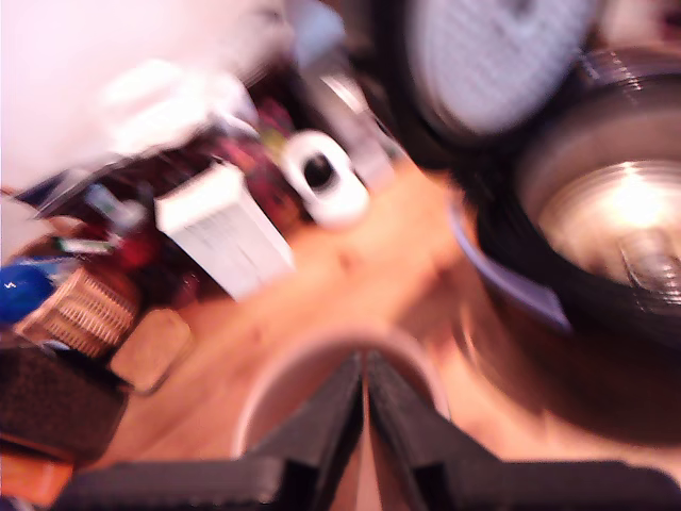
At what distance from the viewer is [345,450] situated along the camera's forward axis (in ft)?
0.321

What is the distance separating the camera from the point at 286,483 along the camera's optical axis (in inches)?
2.22

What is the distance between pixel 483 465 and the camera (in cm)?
5.7

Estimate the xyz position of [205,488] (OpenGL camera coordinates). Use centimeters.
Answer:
(-1.6, -2.6, -5.5)

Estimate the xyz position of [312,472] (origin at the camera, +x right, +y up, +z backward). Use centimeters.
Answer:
(-0.5, -3.2, -7.1)

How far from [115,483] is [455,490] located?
0.039m

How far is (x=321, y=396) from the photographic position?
0.340 feet

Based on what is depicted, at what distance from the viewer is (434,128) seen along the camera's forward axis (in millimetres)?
300

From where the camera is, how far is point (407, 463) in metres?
0.079

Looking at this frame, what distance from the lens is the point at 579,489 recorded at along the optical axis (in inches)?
2.07

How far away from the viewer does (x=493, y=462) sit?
0.189ft

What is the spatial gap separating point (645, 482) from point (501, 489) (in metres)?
0.016

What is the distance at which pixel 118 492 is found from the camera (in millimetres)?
54

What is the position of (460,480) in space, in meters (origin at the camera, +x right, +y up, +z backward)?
(0.013, -0.026, -0.054)
